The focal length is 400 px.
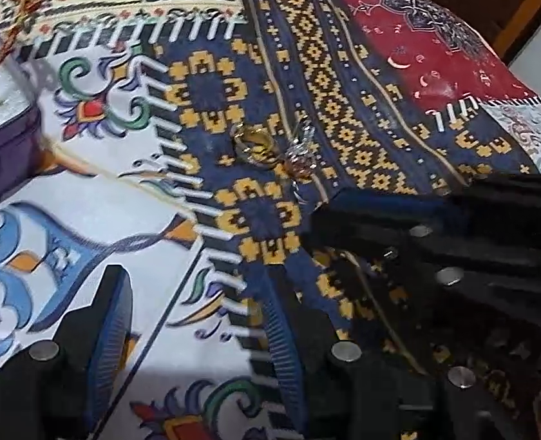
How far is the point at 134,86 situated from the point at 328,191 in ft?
0.35

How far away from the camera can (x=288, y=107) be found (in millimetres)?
206

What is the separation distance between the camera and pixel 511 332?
0.09 meters

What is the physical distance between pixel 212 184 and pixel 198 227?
24mm

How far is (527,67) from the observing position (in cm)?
95.0

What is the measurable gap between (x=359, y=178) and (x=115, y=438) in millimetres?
164

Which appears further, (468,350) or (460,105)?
(460,105)

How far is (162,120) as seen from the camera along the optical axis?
172 millimetres

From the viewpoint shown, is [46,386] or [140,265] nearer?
[46,386]

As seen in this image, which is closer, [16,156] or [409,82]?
[16,156]

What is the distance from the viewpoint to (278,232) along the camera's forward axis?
167 millimetres

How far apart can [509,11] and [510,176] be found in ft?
5.96

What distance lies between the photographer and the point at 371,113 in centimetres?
22.4

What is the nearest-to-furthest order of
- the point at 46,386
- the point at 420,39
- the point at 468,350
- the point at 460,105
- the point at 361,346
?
the point at 46,386 < the point at 468,350 < the point at 361,346 < the point at 460,105 < the point at 420,39

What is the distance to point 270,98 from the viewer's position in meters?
0.20

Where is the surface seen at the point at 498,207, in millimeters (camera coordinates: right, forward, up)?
(92, 139, 2)

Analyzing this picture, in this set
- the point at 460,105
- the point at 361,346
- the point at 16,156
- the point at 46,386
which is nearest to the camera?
the point at 46,386

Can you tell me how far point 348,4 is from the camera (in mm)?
252

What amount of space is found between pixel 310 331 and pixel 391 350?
8.5 cm

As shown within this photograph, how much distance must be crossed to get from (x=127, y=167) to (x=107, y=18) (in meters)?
0.08

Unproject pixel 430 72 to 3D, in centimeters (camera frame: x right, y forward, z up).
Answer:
(10.9, 23.3, 9.2)

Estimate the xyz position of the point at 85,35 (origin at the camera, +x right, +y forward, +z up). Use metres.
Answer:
(-0.084, 0.156, 0.086)

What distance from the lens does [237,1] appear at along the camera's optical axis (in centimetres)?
19.7
